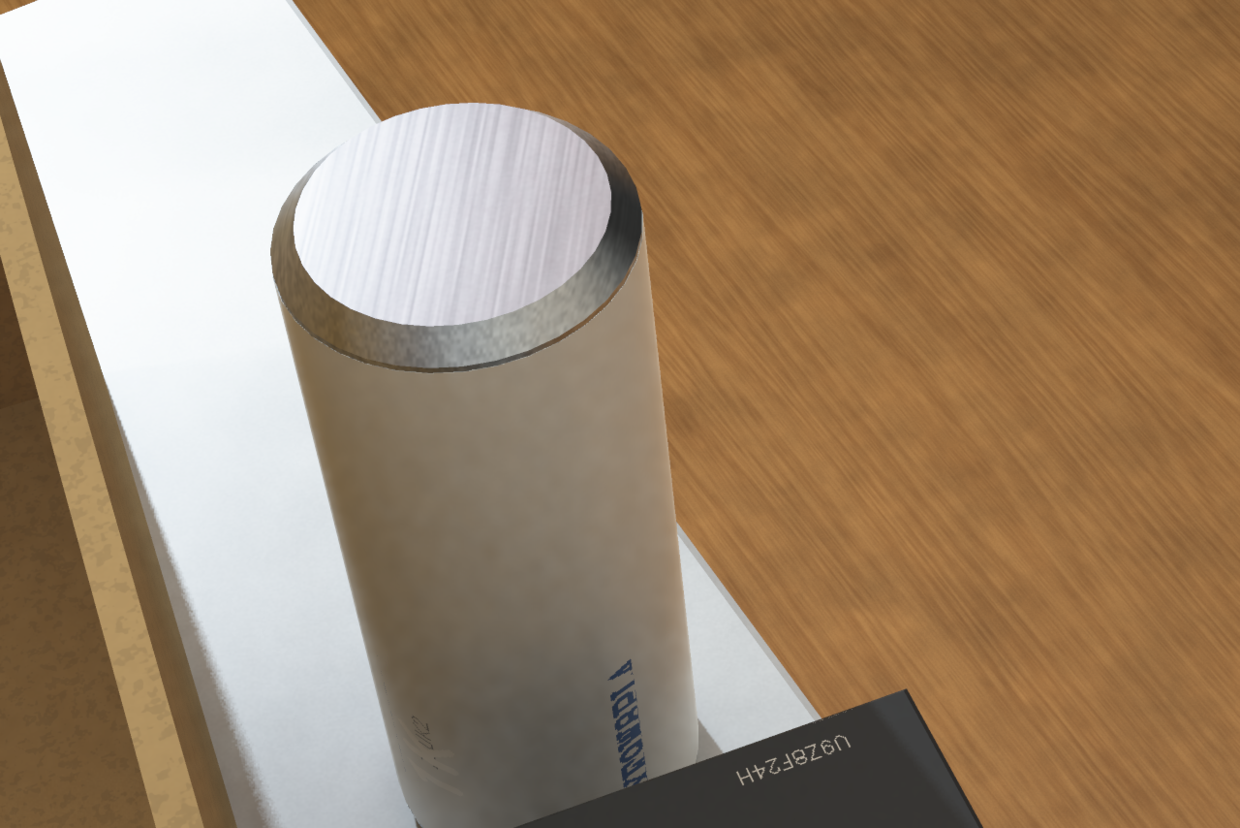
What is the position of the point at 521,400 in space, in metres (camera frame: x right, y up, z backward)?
(-0.014, 0.002, -0.386)

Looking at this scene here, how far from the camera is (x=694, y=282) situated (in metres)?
1.73

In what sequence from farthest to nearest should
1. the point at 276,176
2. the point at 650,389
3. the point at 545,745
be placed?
the point at 276,176, the point at 545,745, the point at 650,389

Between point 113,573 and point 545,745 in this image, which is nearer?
point 113,573

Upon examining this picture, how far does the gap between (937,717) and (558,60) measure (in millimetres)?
592

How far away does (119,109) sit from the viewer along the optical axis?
619 mm

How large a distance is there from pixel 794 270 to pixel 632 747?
128.5 centimetres

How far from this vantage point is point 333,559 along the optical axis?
527mm

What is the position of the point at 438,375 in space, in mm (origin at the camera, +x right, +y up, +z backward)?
(-25, 5, -380)

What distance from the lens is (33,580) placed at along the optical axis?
526mm

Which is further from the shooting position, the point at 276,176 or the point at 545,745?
the point at 276,176

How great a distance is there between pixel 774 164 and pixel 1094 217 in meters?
0.21

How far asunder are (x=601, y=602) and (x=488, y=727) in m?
0.03

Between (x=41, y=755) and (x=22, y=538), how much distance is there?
0.05 meters

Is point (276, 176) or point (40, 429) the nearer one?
point (40, 429)

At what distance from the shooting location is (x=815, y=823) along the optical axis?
392 mm

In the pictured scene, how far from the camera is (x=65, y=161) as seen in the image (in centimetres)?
60.9

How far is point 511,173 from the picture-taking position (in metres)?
0.40

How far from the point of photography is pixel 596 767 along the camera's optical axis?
452mm

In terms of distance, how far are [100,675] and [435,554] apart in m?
0.12

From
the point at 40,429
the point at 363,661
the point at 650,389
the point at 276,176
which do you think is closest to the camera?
the point at 650,389

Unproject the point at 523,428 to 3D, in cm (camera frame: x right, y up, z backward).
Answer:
(-1.3, -0.2, -39.0)

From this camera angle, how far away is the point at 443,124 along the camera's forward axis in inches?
15.96
